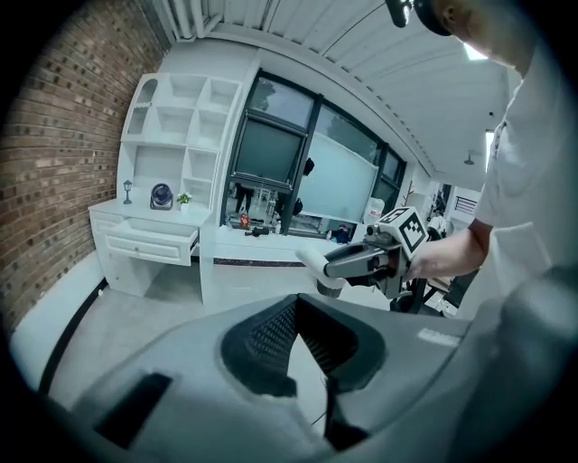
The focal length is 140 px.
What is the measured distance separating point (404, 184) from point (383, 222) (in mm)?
3615

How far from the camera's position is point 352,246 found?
0.258m

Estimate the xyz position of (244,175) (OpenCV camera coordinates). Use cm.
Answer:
(-61.5, -70.3, 163.4)

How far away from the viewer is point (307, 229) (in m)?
2.298

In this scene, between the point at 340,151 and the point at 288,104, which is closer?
the point at 288,104

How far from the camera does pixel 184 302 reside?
36.93 inches

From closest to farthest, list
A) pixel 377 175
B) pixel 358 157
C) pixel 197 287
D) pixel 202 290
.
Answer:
pixel 202 290 → pixel 197 287 → pixel 358 157 → pixel 377 175

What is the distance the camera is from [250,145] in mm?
1556

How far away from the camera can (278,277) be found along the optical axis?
1.714 m

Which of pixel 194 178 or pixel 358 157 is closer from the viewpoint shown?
pixel 194 178

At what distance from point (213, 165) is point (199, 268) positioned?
45.66 inches

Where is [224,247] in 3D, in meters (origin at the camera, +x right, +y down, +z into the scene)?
(-0.827, 0.205, 1.561)

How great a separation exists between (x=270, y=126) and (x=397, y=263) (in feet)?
6.585

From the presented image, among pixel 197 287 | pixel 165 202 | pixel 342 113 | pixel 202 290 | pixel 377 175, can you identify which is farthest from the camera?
pixel 377 175

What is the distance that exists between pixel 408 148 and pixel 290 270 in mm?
3266

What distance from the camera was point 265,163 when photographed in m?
1.710

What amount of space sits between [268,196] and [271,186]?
182 mm

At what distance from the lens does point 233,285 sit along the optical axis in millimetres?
1354

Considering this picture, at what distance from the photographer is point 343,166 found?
2.077 meters

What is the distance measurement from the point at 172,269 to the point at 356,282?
1.802 meters

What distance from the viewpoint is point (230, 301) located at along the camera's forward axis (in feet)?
3.747

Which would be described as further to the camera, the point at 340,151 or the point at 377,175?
the point at 377,175

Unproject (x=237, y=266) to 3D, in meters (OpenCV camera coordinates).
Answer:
(-0.718, 0.467, 1.678)
